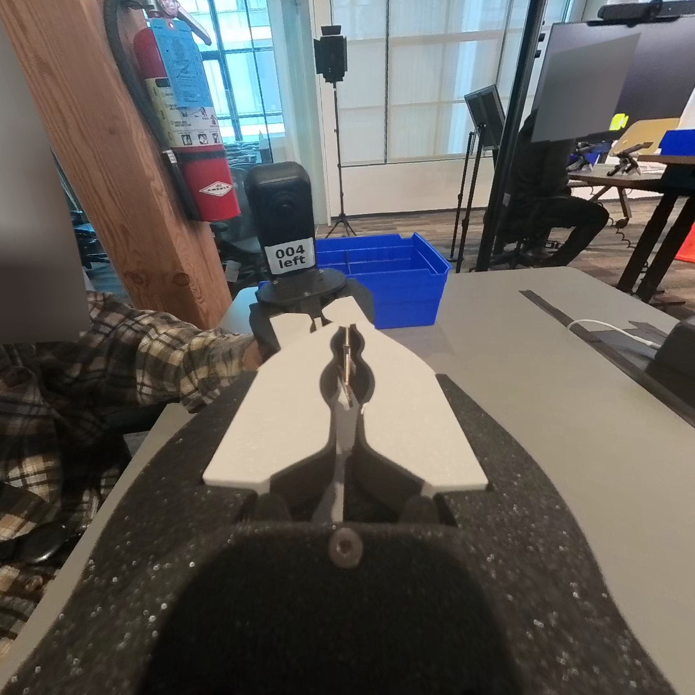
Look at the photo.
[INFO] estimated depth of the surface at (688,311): 1.9 meters
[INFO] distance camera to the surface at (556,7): 3.6 meters
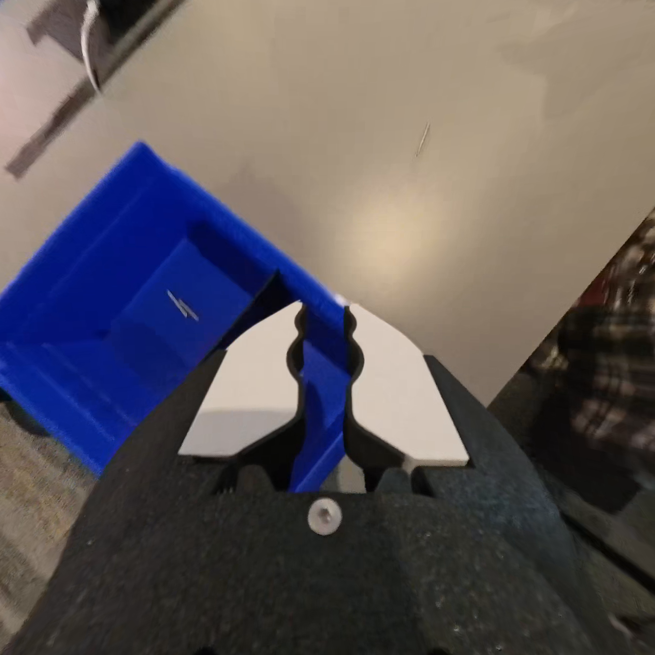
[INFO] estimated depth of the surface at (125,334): 0.3 meters
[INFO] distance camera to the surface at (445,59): 0.3 meters
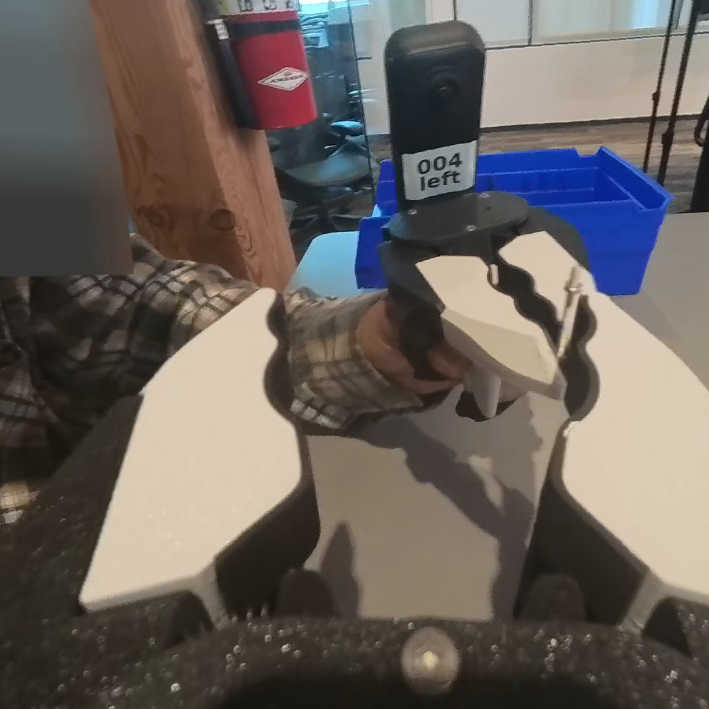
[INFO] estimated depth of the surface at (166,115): 0.7 meters
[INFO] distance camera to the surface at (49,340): 0.4 meters
